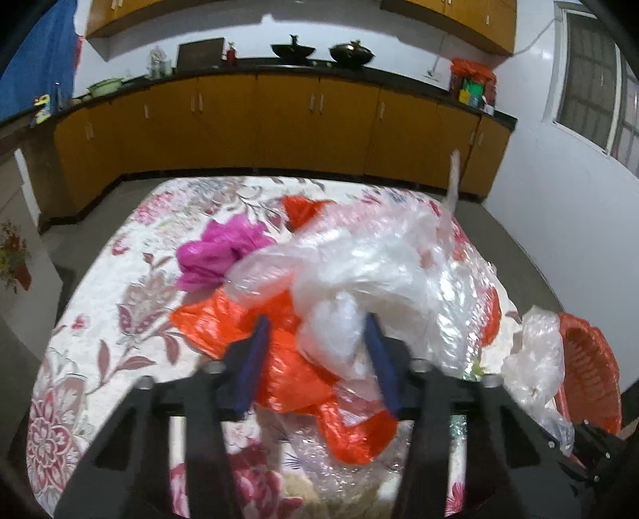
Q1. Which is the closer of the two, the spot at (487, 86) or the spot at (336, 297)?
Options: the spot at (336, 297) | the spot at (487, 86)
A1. the spot at (336, 297)

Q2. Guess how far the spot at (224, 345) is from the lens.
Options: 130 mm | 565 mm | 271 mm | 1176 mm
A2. 130 mm

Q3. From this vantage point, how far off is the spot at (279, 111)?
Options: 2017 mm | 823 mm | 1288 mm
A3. 1288 mm

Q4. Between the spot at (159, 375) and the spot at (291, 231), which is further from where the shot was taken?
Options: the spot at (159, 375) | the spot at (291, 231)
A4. the spot at (291, 231)

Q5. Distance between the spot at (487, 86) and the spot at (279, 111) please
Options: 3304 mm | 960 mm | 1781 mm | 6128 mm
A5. 1781 mm

